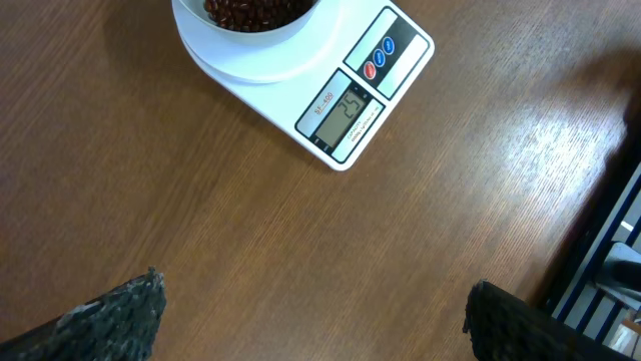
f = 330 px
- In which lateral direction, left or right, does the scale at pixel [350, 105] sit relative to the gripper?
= right
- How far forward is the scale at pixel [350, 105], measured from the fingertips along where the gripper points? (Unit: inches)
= 8.7
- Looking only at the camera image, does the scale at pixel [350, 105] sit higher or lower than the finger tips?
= higher
